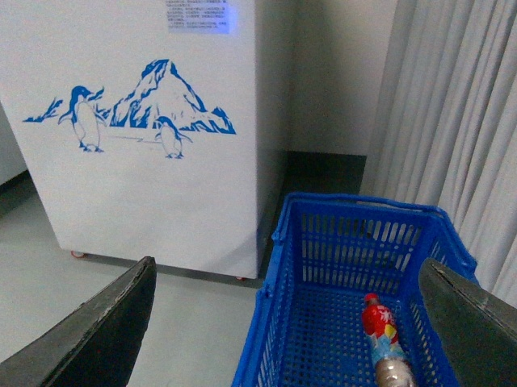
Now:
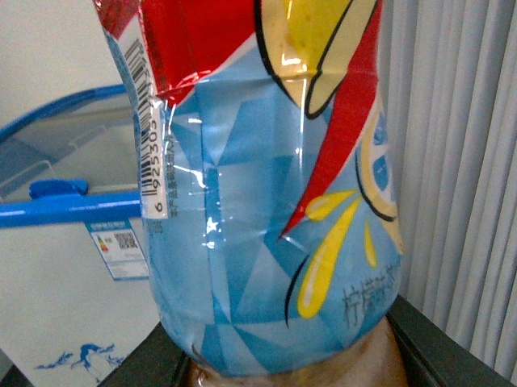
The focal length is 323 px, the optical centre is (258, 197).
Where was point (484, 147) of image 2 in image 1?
out of view
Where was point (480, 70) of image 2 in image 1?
out of view
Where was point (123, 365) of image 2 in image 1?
on the gripper
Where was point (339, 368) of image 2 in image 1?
out of view
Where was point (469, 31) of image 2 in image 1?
out of view
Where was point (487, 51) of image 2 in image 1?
out of view
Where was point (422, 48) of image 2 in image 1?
out of view
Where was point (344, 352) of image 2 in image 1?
out of view
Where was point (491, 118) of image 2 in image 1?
out of view
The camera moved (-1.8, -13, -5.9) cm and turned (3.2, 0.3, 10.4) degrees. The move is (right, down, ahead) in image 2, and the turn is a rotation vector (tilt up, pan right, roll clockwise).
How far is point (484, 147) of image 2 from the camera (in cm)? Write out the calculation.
In image 1: out of view, so can't triangulate
Depth ≈ 47.7 cm
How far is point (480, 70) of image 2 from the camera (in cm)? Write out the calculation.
In image 1: out of view, so can't triangulate
Depth ≈ 44.3 cm
